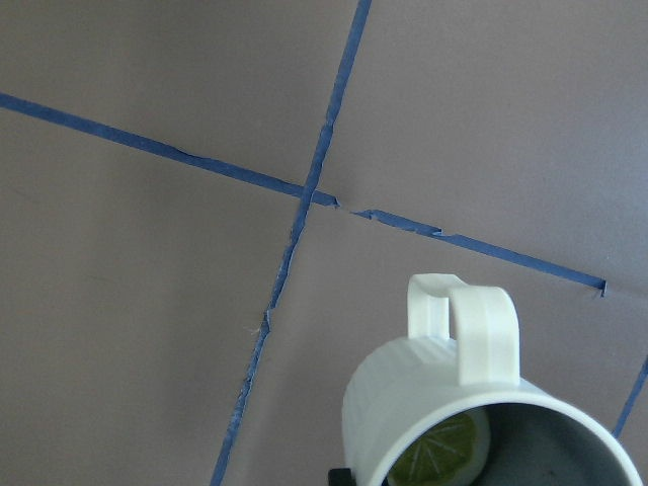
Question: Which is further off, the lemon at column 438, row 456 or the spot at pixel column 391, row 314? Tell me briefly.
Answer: The spot at pixel column 391, row 314 is further away.

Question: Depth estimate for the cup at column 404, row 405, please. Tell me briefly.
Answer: Maybe 0.152 m.

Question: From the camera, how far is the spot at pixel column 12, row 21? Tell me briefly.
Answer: Maybe 0.331 m.

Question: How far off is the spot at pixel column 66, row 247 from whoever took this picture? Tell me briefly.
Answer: It's about 0.369 m away.

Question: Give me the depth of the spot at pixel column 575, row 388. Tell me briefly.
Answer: I'd say 0.478 m.

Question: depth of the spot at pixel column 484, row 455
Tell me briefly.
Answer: It's roughly 0.204 m from the lens.

